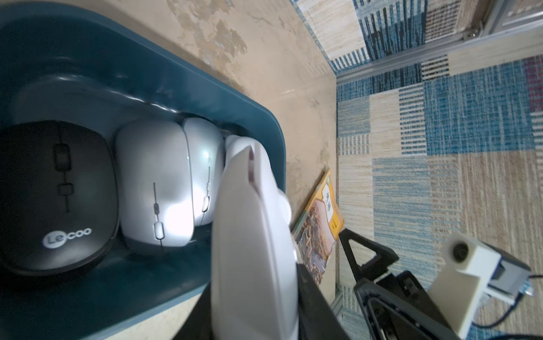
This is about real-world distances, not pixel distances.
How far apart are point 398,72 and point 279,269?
2.637ft

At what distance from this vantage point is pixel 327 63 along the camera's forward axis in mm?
607

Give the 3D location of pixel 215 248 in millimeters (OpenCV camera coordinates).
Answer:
(-17, 29, 70)

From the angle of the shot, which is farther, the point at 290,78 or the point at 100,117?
the point at 290,78

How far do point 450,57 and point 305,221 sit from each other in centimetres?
63.9

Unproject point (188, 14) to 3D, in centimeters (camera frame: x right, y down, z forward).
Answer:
(-8.3, -16.0, 21.6)

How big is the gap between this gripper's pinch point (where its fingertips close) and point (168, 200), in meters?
0.098

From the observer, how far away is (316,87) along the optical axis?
20.51 inches

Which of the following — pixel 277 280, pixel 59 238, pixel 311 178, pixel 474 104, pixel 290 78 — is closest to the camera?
pixel 277 280

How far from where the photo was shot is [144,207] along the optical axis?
5.76 inches

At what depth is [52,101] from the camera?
0.419ft

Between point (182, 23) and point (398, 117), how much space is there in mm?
686

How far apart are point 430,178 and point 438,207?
0.077 m

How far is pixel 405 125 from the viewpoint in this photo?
2.022 feet

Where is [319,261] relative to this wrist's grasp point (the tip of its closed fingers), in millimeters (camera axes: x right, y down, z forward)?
(142, 176, 381)

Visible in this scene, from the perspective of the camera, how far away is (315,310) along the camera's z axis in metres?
0.066

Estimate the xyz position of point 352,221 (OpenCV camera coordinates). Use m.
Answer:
(0.324, 0.191, 0.682)

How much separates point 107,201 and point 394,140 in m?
0.747

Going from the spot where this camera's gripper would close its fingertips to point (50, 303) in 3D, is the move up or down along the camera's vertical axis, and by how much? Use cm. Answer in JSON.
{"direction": "down", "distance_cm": 2.5}

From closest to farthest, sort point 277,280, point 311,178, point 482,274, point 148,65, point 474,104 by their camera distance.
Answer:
point 277,280 → point 148,65 → point 482,274 → point 311,178 → point 474,104

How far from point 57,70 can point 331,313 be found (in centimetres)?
20.1

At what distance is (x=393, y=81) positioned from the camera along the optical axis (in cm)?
64.9

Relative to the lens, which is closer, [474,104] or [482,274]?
[482,274]

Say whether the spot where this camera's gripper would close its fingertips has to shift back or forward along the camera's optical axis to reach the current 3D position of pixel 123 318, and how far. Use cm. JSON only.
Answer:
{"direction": "forward", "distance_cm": 1.9}

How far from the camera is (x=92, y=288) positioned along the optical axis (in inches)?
5.06

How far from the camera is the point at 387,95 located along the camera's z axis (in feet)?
2.151

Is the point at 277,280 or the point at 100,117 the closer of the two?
the point at 277,280
